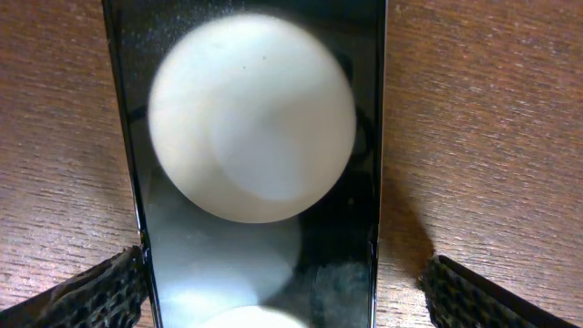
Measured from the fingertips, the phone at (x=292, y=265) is 0.006 meters away.
